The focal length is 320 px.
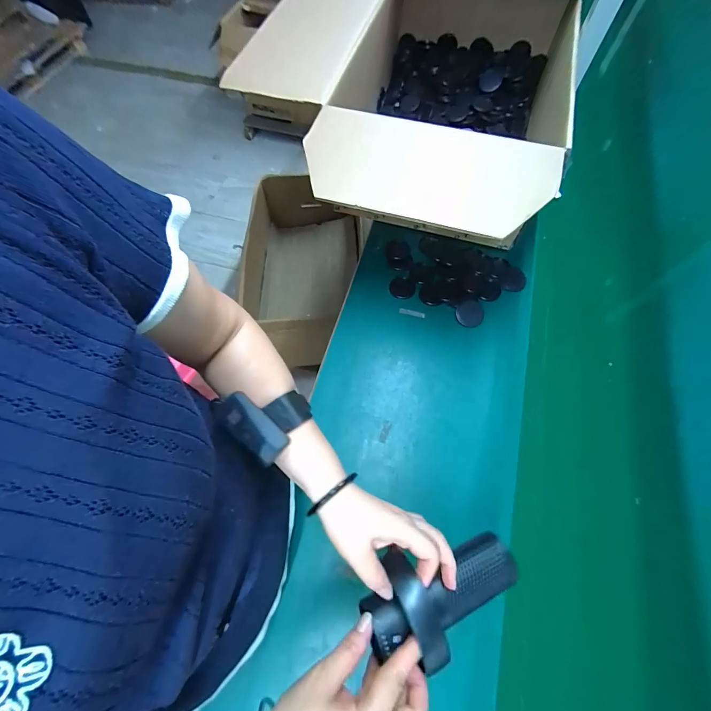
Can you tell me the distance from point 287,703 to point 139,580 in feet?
0.626

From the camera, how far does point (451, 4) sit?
29.07 inches

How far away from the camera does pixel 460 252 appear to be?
669 millimetres

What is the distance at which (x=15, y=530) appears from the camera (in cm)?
12.3

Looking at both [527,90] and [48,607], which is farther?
[527,90]

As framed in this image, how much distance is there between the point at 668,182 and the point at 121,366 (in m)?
1.394

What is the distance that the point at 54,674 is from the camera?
0.429ft

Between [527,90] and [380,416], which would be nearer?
[380,416]

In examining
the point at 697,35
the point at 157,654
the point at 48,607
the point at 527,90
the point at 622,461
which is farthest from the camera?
the point at 697,35

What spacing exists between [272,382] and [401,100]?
88.8 centimetres

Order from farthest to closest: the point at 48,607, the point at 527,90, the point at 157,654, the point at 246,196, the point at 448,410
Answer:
1. the point at 246,196
2. the point at 527,90
3. the point at 448,410
4. the point at 157,654
5. the point at 48,607

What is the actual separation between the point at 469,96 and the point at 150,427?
1.016 metres

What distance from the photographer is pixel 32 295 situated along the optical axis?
13.2 centimetres

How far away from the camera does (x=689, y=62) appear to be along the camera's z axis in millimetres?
999

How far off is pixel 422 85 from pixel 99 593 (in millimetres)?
1116

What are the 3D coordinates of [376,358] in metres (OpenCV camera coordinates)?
(0.037, 0.006, 0.584)

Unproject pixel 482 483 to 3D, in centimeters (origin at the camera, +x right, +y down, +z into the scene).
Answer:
(19.0, 19.1, 48.3)

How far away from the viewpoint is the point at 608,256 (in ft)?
3.616

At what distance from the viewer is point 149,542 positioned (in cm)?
15.3

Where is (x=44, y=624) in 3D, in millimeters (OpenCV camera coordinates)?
(-125, 108, 130)

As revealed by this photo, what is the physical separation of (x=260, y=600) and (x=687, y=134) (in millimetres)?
1490

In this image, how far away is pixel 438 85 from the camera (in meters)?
0.834

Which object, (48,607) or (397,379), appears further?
(397,379)
